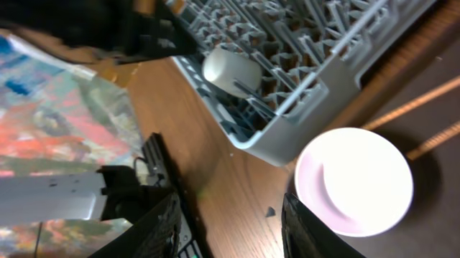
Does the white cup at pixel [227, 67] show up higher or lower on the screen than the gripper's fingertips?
higher
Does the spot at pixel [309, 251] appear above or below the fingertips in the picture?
below
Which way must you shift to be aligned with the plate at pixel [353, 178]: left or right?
right
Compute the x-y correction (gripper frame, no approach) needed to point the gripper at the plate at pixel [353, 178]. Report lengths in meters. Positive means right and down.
(0.157, 0.107)
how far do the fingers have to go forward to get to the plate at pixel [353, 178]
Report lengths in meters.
0.168
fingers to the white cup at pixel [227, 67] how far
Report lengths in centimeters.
30.4
